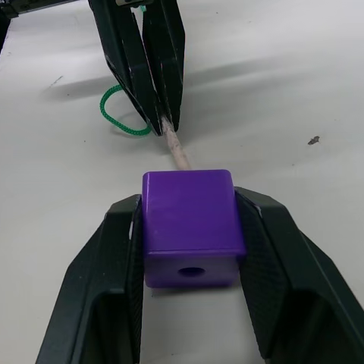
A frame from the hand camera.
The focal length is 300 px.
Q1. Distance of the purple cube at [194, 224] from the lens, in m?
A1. approximately 0.083 metres

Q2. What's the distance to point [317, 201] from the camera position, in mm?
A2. approximately 116 millimetres

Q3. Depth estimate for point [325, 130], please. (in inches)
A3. approximately 5.6 inches

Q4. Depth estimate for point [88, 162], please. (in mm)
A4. approximately 133 millimetres

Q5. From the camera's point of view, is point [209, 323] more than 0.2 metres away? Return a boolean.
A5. false

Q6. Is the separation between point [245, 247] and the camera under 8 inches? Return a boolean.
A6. true

